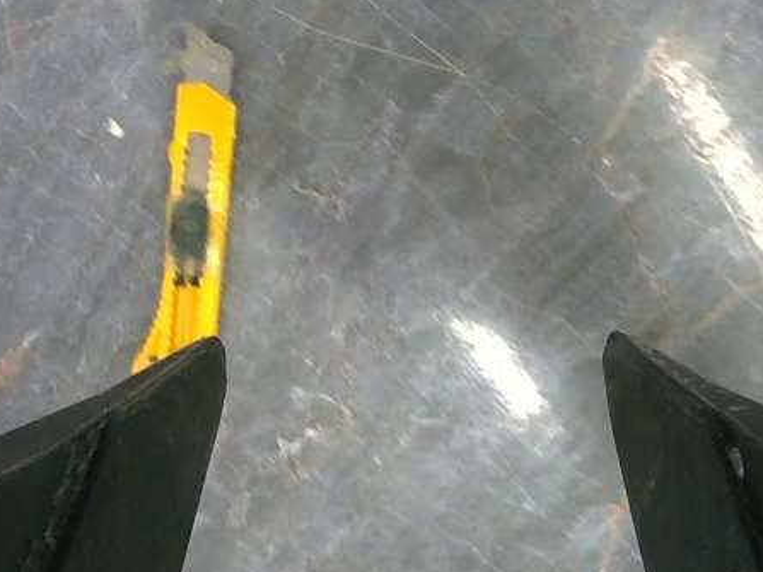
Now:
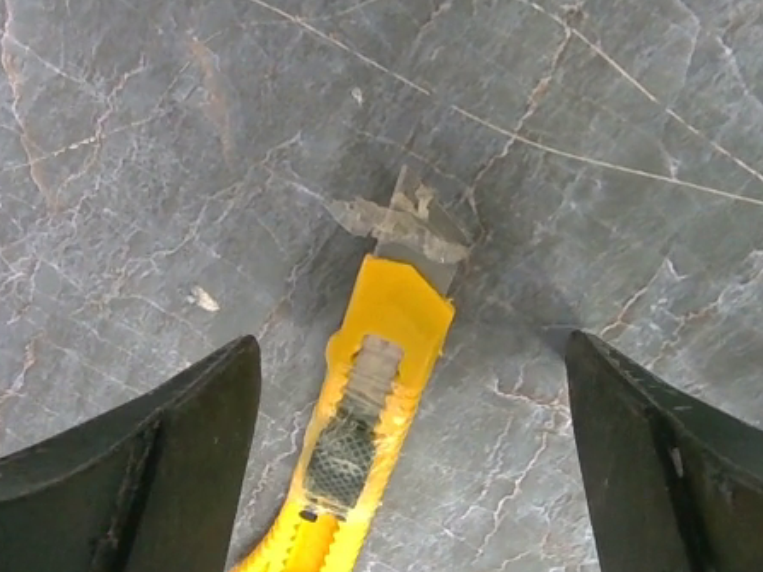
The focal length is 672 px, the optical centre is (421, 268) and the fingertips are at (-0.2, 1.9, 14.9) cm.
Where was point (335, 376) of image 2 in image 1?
[176, 166]
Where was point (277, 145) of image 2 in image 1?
[170, 26]
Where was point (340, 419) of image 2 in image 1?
[184, 194]
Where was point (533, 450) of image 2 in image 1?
[320, 231]
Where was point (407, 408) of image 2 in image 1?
[222, 178]
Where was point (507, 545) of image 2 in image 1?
[306, 308]
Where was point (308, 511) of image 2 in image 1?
[177, 278]
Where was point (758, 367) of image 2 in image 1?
[445, 167]
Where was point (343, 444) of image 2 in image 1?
[188, 211]
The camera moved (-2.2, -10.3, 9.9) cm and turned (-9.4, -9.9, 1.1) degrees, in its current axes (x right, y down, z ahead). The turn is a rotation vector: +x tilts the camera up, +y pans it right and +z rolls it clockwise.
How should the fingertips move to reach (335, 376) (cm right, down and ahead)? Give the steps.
Same point in image 1: (176, 166)
Lens distortion: small
With the camera's turn undone = (176, 166) rotated by (9.4, 9.9, -1.1) degrees = (292, 60)
Shift in y = 60 - 376 = -316 px
Pixels from centre = 60 - 268 = -208 px
Depth = (focal length · move down - pixels from centre · move ahead) / shift = (672 · (-10.3) - (-208) · 9.9) / (-316) = (-6921.6 - (-2059.2)) / (-316) = -4862.4 / (-316) = 15.4 cm
Right of the camera = (x - centre x) · depth / focal length = (335 - 421) · 15.4 / 672 = -2.0 cm
Down from the camera = (y - centre y) · depth / focal length = (376 - 268) · 15.4 / 672 = 2.5 cm
From the fingertips = (right, down, depth) - fingertips = (-2.0, 2.5, 15.4) - (-0.2, 1.9, 14.9) = (-1.8, 0.6, 0.5) cm
Would the fingertips close on that exact spot? yes
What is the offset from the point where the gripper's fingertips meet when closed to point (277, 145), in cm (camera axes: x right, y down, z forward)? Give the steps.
Same point in image 1: (170, 26)
Lens distortion: small
With the camera's turn undone = (170, 26) rotated by (9.4, 9.9, -1.1) degrees = (277, -87)
Shift in y = -87 - 145 = -232 px
Pixels from centre = -87 - 268 = -355 px
Depth = (focal length · move down - pixels from centre · move ahead) / shift = (672 · (-10.3) - (-355) · 9.9) / (-232) = (-6921.6 - (-3514.5)) / (-232) = -3407.1 / (-232) = 14.7 cm
Right of the camera = (x - centre x) · depth / focal length = (277 - 421) · 14.7 / 672 = -3.1 cm
Down from the camera = (y - centre y) · depth / focal length = (145 - 268) · 14.7 / 672 = -2.7 cm
From the fingertips = (right, down, depth) - fingertips = (-3.1, -2.7, 14.7) - (-0.2, 1.9, 14.9) = (-2.9, -4.6, -0.2) cm
Would the fingertips close on that exact spot? no
